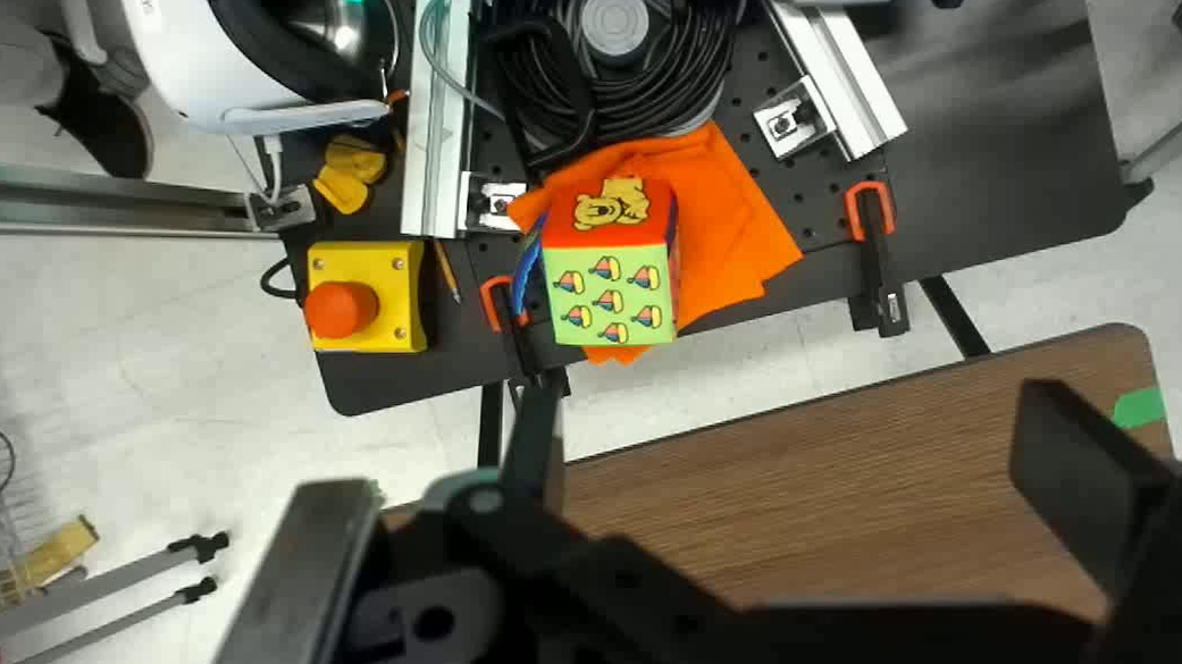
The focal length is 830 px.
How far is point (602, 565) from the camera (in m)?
0.093
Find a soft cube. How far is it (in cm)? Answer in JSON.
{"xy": [609, 290], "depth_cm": 50.9}
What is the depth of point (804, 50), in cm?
54.0
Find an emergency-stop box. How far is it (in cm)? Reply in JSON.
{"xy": [399, 297], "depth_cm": 57.8}
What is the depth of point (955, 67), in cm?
57.6
